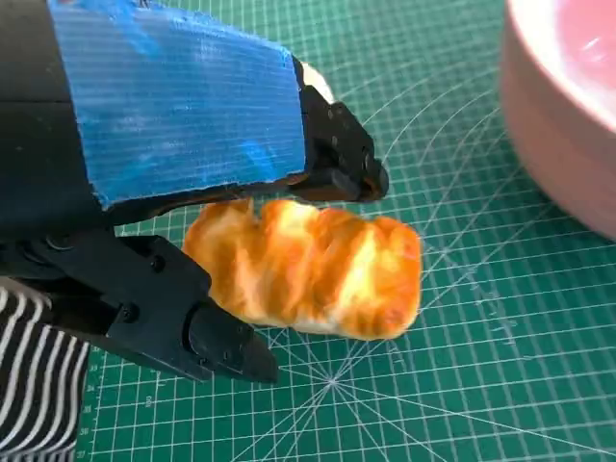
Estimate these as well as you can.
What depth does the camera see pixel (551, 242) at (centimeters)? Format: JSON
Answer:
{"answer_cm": 18.3}
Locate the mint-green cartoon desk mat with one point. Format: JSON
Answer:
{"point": null}
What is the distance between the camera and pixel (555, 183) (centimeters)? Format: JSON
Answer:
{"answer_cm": 14.6}
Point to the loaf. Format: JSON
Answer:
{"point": [312, 265]}
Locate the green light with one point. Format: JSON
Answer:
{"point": null}
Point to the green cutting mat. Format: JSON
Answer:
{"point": [462, 365]}
